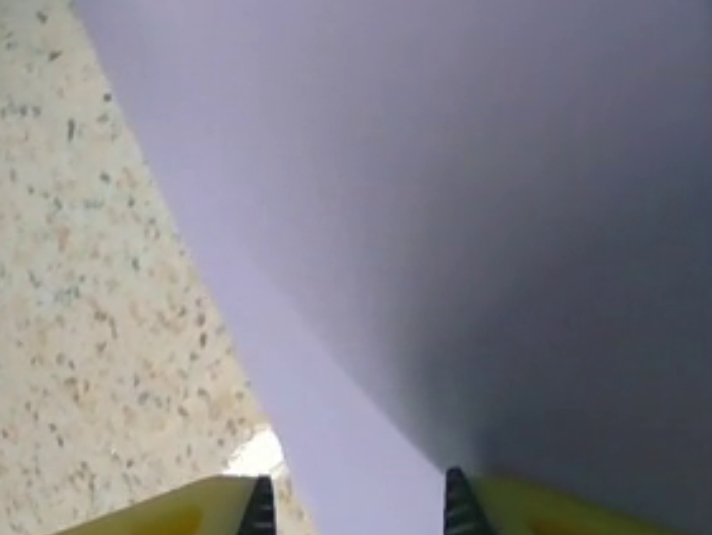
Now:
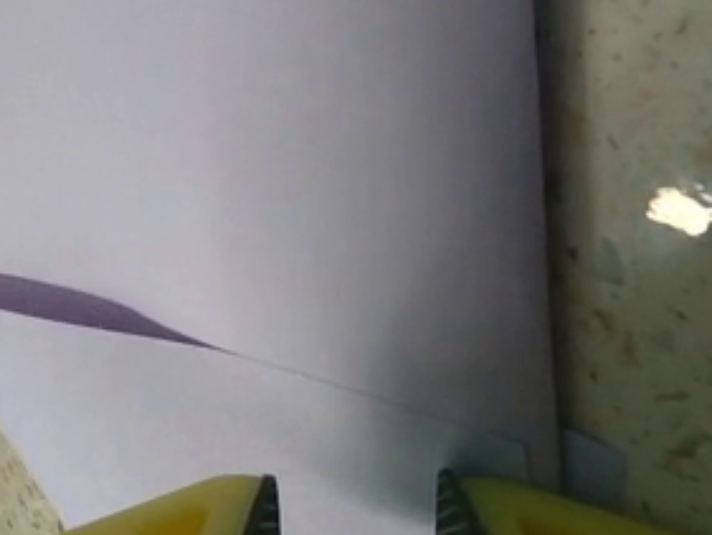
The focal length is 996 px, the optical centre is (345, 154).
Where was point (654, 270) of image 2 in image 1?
moved
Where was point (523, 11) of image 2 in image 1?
moved
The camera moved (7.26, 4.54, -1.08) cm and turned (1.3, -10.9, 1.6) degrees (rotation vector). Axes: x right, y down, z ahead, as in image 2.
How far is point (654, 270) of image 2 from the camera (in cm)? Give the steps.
Match in image 1: it moved, so can't triangulate
Depth by eye ≈ 7.5 cm
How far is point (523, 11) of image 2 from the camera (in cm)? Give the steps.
Match in image 1: it moved, so can't triangulate
Depth by eye ≈ 7.7 cm
